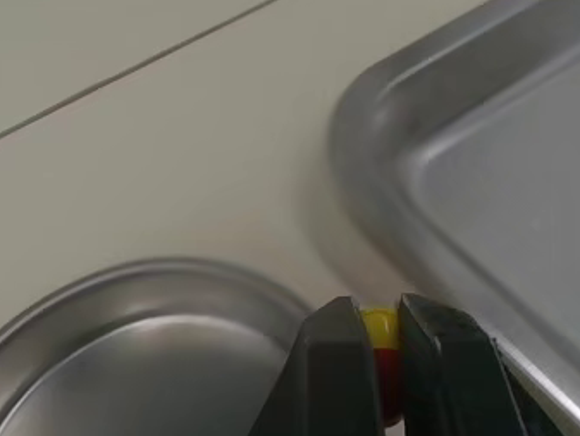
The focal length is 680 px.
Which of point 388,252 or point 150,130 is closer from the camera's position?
point 388,252

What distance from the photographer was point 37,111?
0.265 meters

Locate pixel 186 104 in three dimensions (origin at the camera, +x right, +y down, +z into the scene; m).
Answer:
(-0.039, -0.043, 0.262)

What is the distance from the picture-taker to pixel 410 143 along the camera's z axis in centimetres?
23.3

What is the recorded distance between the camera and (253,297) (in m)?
0.186

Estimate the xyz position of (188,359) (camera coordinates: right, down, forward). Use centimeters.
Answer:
(-2.8, 4.0, 19.1)

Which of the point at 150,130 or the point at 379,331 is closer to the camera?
the point at 379,331

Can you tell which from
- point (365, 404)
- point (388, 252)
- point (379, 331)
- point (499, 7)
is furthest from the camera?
point (499, 7)

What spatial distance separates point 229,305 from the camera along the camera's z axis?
0.192 m

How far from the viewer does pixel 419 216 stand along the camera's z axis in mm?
195

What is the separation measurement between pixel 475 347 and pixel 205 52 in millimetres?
226

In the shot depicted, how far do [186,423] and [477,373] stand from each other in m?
0.125

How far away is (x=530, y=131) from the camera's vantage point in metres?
0.244

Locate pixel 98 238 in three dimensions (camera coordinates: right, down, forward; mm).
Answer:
(-62, 7, 223)

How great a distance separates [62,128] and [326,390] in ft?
0.703

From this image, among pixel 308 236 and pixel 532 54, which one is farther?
pixel 532 54

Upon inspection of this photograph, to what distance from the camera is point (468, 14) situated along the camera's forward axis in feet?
0.819

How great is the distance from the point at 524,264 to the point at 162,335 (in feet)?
0.369

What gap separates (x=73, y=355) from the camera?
0.190m

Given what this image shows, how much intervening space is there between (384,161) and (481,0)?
123mm

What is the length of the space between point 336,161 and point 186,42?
4.43 inches

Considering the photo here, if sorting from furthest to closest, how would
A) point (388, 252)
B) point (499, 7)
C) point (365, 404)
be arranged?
point (499, 7) > point (388, 252) > point (365, 404)

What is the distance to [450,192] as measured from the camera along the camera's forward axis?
0.227 m
